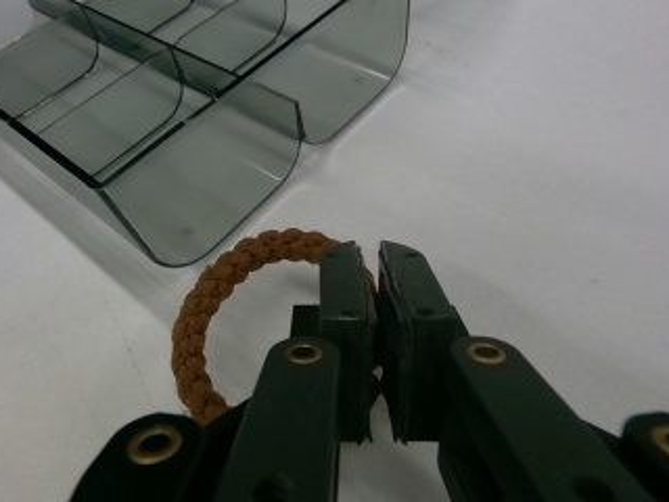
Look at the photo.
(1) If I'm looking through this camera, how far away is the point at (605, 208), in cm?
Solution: It's about 13.4 centimetres away.
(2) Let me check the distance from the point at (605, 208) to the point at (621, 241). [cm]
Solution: Estimated: 1.2 centimetres.
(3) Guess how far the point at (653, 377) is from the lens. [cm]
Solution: It's about 10.6 centimetres away.
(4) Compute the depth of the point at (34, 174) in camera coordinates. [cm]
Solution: 16.7 centimetres from the camera.
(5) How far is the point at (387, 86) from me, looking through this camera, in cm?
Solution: Looks like 17.5 centimetres.
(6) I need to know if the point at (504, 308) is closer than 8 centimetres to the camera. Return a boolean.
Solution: False
